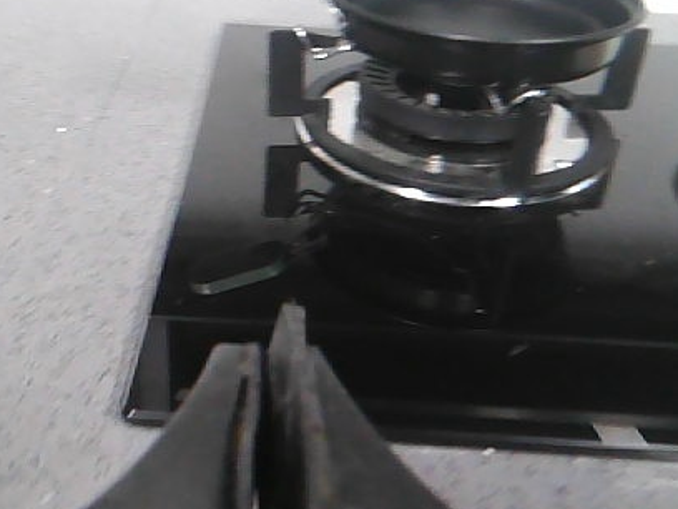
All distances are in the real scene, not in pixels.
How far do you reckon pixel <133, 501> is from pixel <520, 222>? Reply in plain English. Between pixel <133, 501> and pixel <520, 222>, the distance is 35.0 cm.
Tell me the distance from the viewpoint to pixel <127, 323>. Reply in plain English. The camera sees pixel <127, 323> at a depth of 32.6 cm.
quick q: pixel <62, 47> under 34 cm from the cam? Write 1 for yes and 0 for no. 0
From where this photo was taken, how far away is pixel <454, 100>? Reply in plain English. The distance between the camera and pixel <454, 100> comes out to 42.6 cm.
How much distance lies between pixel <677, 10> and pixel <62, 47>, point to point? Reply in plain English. The real-world distance between pixel <677, 10> and pixel <62, 47> is approximately 52.8 cm.
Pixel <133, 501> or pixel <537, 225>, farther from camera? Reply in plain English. For pixel <133, 501> versus pixel <537, 225>, the deeper object is pixel <537, 225>.
